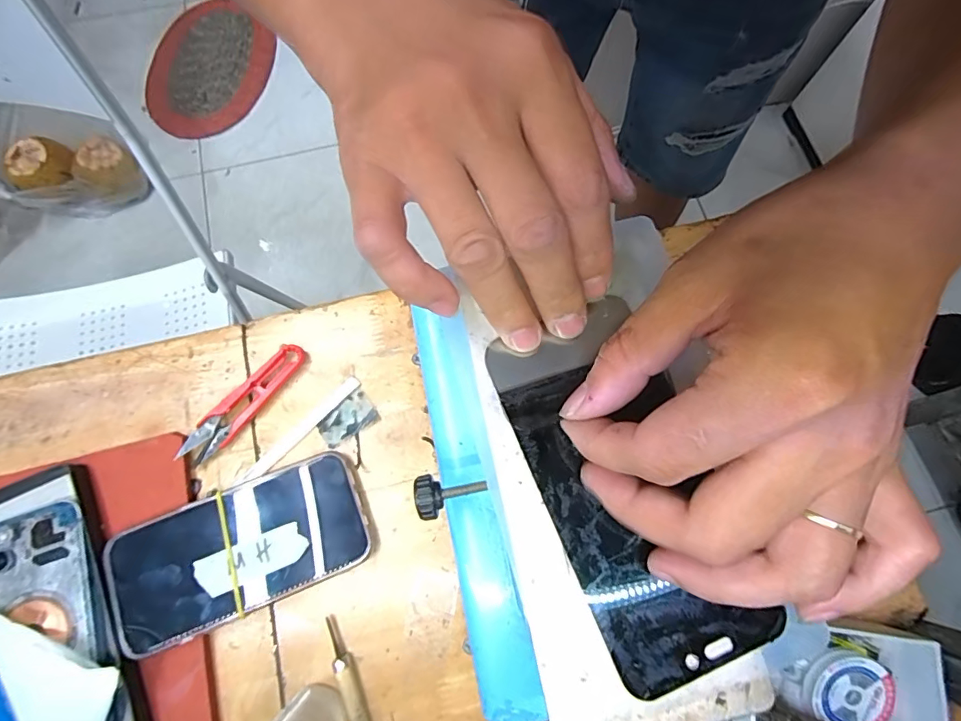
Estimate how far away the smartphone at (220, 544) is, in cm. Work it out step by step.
Edge pixels: (110, 606), (359, 498)
Real span parallel to the image plane ≈ 16.7 cm
Span in the image = sqrt((359 - 110)^2 + (606 - 498)^2) = 271 px
Focal length ≈ 480 px
Depth = focal length * real span / span in the image = 480 * 16.7 / 271 = 29.6 cm
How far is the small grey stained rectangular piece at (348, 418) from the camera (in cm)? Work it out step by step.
Edge pixels: (323, 439), (373, 403)
Real span parallel to the image plane ≈ 4.2 cm
Span in the image = sqrt((373 - 323)^2 + (439 - 403)^2) = 62 px
Depth = focal length * real span / span in the image = 480 * 4.2 / 62 = 32.5 cm
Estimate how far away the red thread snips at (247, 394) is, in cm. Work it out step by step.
Edge pixels: (180, 458), (294, 345)
Real span parallel to the image plane ≈ 10.9 cm
Span in the image = sqrt((294 - 180)^2 + (458 - 345)^2) = 161 px
Depth = focal length * real span / span in the image = 480 * 10.9 / 161 = 32.5 cm
